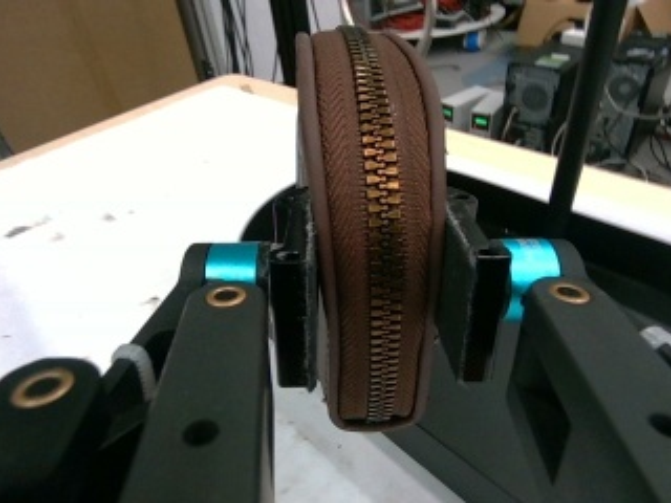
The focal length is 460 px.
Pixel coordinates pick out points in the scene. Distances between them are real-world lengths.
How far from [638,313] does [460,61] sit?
2.483 m

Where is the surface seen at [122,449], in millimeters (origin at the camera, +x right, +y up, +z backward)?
(-28, -26, -59)

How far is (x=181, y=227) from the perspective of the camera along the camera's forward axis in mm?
331

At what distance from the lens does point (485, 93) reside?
5.612 ft

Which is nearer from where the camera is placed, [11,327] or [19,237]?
[11,327]

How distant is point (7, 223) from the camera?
14.33 inches

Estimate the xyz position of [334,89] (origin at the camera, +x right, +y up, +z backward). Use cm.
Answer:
(0.0, 3.5, -9.9)

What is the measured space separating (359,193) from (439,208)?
0.018 metres

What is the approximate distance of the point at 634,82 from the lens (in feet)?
4.339

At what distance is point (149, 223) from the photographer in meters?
0.341

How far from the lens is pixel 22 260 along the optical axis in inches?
12.60

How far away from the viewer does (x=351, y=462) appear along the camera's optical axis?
7.21 inches

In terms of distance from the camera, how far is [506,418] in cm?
19.0

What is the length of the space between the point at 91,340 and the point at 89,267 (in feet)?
0.238

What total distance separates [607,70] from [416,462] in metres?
0.178

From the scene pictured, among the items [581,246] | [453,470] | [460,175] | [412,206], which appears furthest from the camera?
[460,175]

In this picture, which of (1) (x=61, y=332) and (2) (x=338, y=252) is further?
(1) (x=61, y=332)

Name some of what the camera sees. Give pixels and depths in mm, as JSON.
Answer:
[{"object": "brown pouch", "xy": [370, 210], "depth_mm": 94}]
